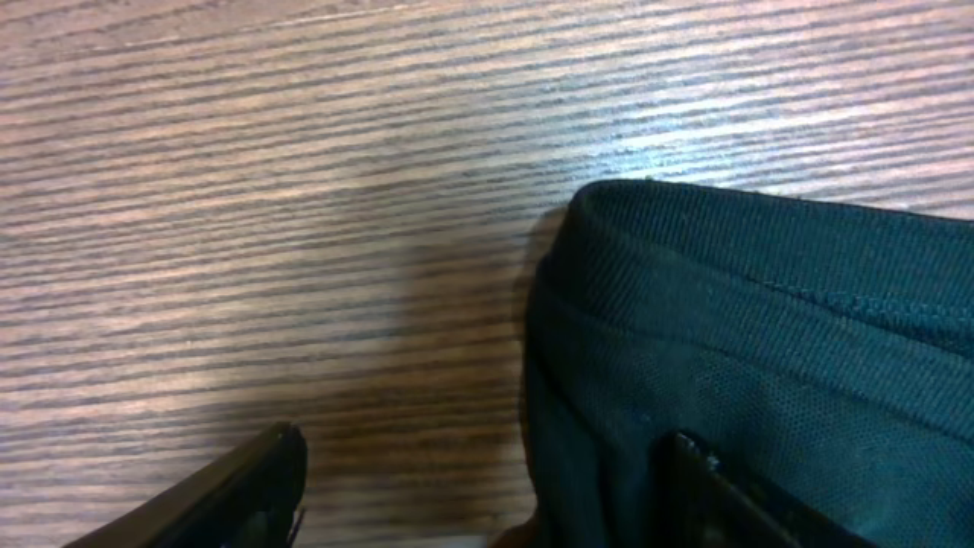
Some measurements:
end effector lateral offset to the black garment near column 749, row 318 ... right 4.6 cm
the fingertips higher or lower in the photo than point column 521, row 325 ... lower
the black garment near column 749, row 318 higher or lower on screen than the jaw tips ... higher
